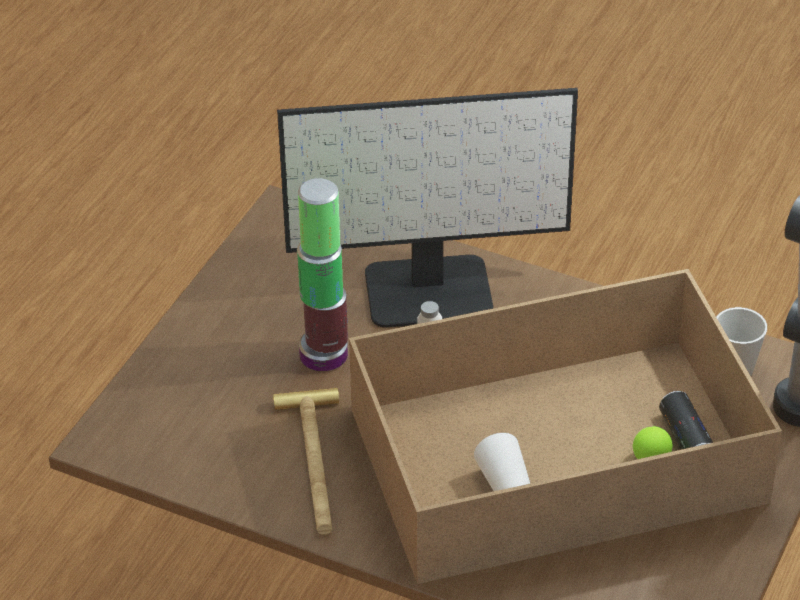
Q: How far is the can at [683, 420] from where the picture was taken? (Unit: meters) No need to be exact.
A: approx. 3.6 meters
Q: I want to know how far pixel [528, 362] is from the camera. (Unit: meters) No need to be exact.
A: approx. 3.7 meters
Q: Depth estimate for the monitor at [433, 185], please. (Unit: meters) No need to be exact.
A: approx. 3.7 meters
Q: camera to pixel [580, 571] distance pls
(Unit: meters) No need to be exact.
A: approx. 3.4 meters
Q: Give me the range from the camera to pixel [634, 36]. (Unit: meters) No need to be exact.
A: approx. 5.8 meters
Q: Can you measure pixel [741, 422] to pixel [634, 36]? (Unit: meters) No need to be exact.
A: approx. 2.4 meters
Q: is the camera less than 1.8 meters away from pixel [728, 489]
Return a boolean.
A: false
